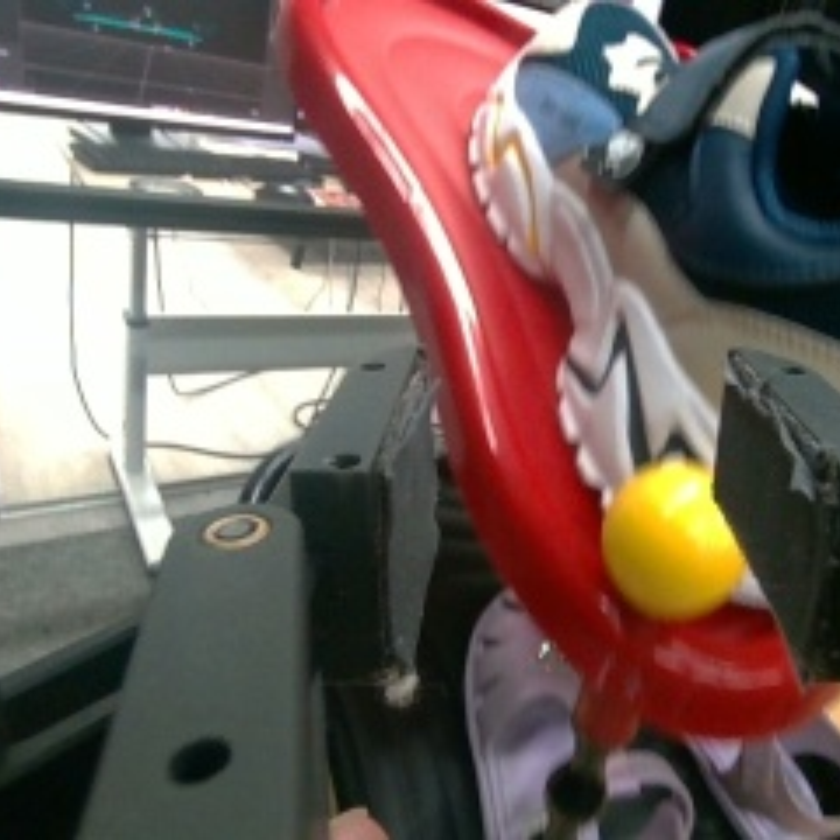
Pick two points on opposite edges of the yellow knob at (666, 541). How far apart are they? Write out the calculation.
Actual size ≈ 3.4 cm
Edges: (638, 469), (698, 619)
Size in pixels = √((698 - 638)² + (619 - 469)²) = 162 px
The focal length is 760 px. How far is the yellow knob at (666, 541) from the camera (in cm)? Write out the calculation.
Distance from the camera = focal length × actual size / size in pixels = 760 × 3.4 / 162 = 16.0 cm
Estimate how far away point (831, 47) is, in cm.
19.8
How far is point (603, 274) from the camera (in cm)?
20.6
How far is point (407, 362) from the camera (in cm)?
10.3
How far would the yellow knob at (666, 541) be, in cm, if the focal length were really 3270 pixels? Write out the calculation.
Distance from the camera = focal length × actual size / size in pixels = 3270 × 3.4 / 162 = 68.6 cm
